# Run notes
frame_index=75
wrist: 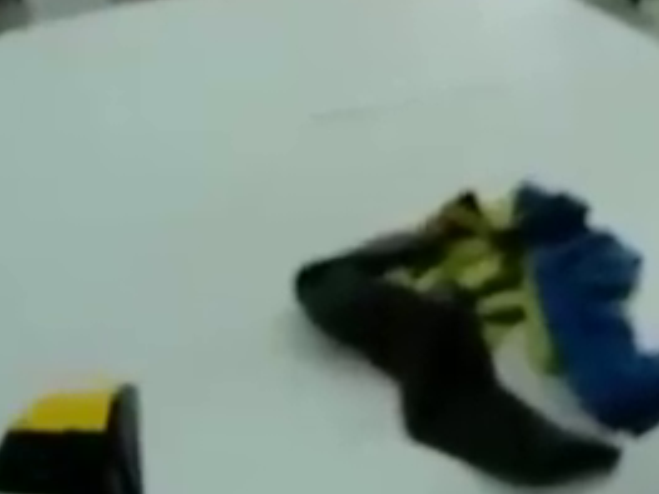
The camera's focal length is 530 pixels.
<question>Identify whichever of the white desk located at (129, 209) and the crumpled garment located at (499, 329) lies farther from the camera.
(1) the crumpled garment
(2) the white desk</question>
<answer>2</answer>
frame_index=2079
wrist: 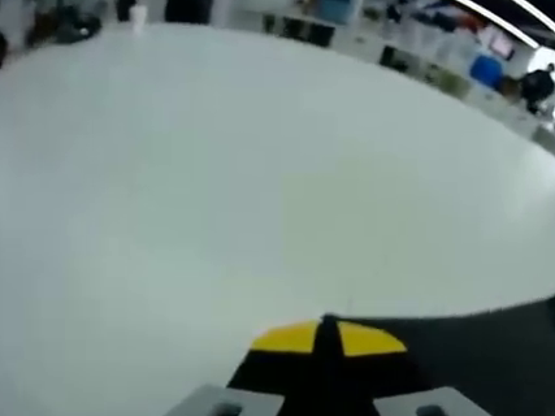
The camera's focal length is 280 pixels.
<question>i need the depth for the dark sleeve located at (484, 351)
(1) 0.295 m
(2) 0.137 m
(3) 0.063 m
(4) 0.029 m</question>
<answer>2</answer>
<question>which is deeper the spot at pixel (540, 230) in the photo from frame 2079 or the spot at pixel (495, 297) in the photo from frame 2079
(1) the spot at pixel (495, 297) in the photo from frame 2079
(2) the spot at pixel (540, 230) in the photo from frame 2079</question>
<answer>2</answer>
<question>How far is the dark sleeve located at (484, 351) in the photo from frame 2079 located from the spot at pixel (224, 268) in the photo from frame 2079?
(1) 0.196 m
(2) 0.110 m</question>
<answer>1</answer>
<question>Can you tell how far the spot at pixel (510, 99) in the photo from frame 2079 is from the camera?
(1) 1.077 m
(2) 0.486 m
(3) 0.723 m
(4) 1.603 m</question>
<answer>4</answer>
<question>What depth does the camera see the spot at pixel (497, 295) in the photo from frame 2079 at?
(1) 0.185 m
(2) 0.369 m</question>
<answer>1</answer>
